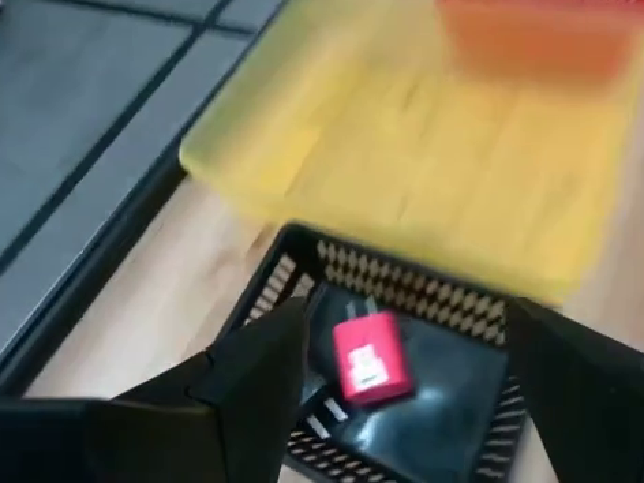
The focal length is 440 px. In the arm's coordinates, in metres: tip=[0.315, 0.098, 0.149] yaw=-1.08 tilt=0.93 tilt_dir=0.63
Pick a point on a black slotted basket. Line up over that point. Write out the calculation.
Black slotted basket: pixel (435, 437)
Going straight down, the gripper lands at: (441, 428)
Error right in the picture ≈ -0.004 m
Error up in the picture ≈ -0.005 m
Picture right, in the arm's axes = (cos(yaw), sin(yaw)) = (cos(-1.08), sin(-1.08)) = (0.471, -0.882)
Picture up, in the arm's axes = (-sin(yaw), cos(yaw)) = (0.882, 0.471)
Move = error right * picture right + error up * picture up = -0.004 * (0.471, -0.882) + (-0.005) * (0.882, 0.471) = (-0.006, 0.001) m
Target = tip + move = (0.315, 0.098) + (-0.006, 0.001) = (0.309, 0.099) m
Distance to move = sqrt((-0.006)^2 + 0.001^2) = 0.006 m
Already lined up (within 0.02 m)? 0.006 < 0.02, so yes
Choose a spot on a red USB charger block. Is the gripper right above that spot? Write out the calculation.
Red USB charger block: pixel (371, 360)
Going straight down, the gripper lands at: (441, 428)
Error right in the picture ≈ -0.031 m
Error up in the picture ≈ 0.028 m
Picture right, in the arm's axes = (cos(yaw), sin(yaw)) = (cos(-1.08), sin(-1.08)) = (0.471, -0.882)
Picture up, in the arm's axes = (-sin(yaw), cos(yaw)) = (0.882, 0.471)
Move = error right * picture right + error up * picture up = -0.031 * (0.471, -0.882) + 0.028 * (0.882, 0.471) = (0.010, 0.041) m
Target = tip + move = (0.315, 0.098) + (0.010, 0.041) = (0.325, 0.139) m
Distance to move = sqrt(0.010^2 + 0.041^2) = 0.042 m
Lined up (within 0.02 m)? 0.042 >= 0.02, so no
